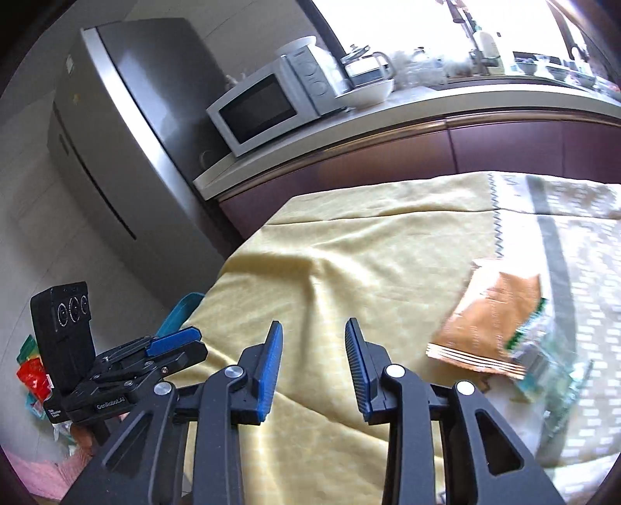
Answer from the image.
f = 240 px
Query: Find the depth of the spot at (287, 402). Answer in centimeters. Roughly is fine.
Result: 17 centimeters.
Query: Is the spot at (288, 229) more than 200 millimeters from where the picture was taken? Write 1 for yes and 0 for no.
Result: 1
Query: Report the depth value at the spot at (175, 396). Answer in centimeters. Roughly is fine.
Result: 6 centimeters.
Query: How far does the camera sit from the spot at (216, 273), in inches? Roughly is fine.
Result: 35 inches.
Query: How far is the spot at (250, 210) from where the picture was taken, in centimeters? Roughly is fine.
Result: 74 centimeters.
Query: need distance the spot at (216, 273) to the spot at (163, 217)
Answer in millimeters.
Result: 306 millimeters.
